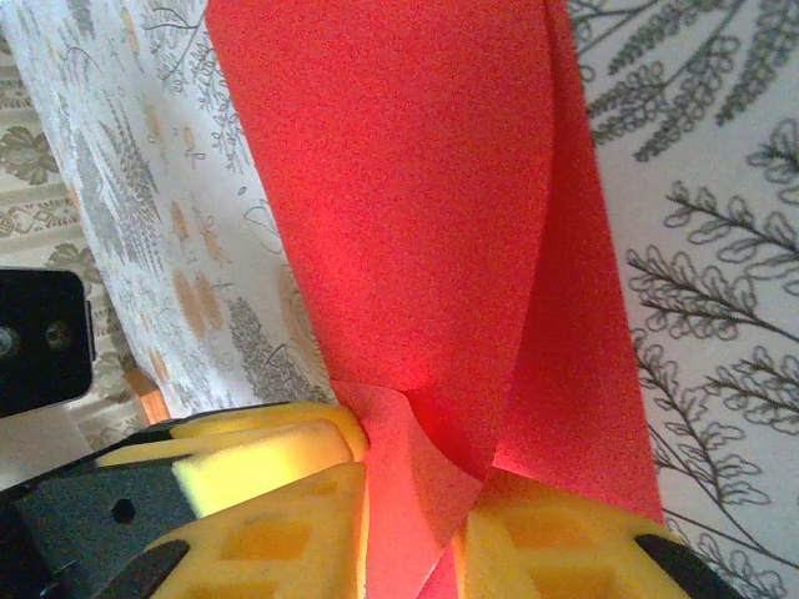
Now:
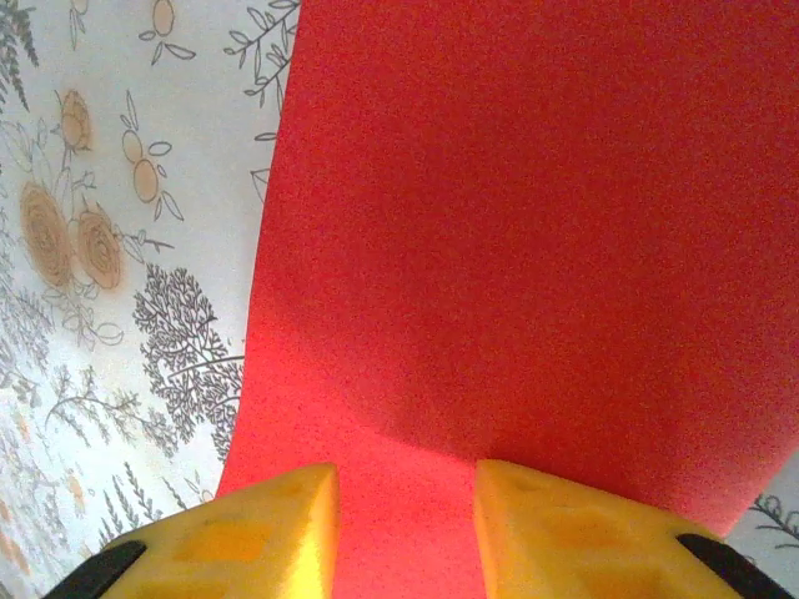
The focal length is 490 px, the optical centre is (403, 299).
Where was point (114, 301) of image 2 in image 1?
[223, 336]
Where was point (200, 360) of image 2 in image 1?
[264, 360]
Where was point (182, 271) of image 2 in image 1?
[240, 298]
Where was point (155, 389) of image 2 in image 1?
[255, 393]
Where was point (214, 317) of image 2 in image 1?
[260, 325]
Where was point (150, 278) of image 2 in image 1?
[231, 311]
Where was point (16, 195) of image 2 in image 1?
[172, 282]
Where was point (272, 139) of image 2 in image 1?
[244, 191]
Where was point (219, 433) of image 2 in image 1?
hidden
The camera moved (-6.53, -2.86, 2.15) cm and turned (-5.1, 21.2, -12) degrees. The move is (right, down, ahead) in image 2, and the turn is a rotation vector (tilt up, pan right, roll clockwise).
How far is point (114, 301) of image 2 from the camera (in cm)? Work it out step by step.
In image 1: (223, 336)
Lens distortion: small
Without the rotation = (223, 336) rotated by (5.1, -21.2, 12) degrees = (-28, 226)
Disparity in x = -28 - 114 = -142 px
Pixels from centre = -28 - 403 = -431 px
Depth = (focal length * move right - pixels from centre * move ahead) / disparity = (490 * (-6.53) - (-431) * 2.15) / (-142) = (-3199.7 - (-926.65)) / (-142) = -2273.05 / (-142) = 16.0 cm
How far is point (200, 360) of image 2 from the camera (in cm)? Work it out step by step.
In image 1: (264, 360)
Lens distortion: small
Without the rotation = (264, 360) rotated by (5.1, -21.2, 12) degrees = (28, 266)
Disparity in x = 28 - 200 = -172 px
Pixels from centre = 28 - 403 = -375 px
Depth = (focal length * move right - pixels from centre * move ahead) / disparity = (490 * (-6.53) - (-375) * 2.15) / (-172) = (-3199.7 - (-806.25)) / (-172) = -2393.45 / (-172) = 13.9 cm
